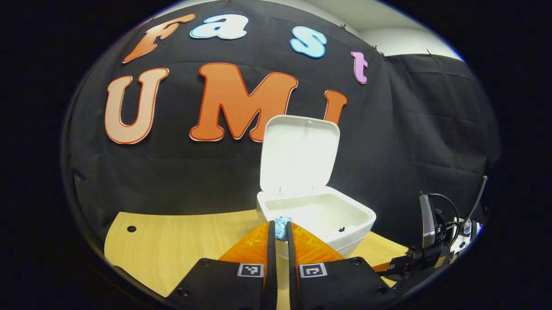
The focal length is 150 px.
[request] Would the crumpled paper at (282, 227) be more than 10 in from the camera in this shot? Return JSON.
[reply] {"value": false}
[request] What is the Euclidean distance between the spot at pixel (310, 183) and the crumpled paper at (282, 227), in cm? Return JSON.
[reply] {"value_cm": 28.1}
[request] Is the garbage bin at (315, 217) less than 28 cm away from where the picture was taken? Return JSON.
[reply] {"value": false}
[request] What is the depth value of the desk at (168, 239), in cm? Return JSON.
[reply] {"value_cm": 34.8}
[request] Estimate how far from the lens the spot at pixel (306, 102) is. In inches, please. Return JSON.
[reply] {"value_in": 24.0}
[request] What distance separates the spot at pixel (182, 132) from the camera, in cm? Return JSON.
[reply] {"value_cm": 42.8}
